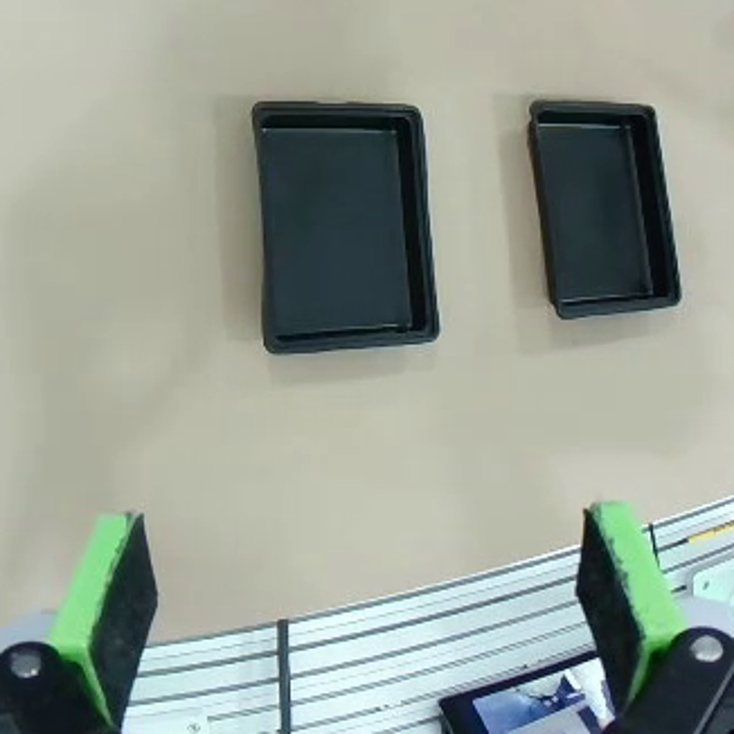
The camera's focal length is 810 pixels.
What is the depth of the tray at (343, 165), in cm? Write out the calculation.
True size ≈ 19.1 cm
Opposite edges: (340, 103), (351, 348)
Size in the image = √((351 − 340)² + (348 − 103)²) = 245 px
Distance from the camera = focal length × true size ÷ size in the image = 810 × 19.1 ÷ 245 = 63.1 cm
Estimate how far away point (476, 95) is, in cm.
69.4
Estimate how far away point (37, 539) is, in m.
0.550
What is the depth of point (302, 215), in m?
0.634
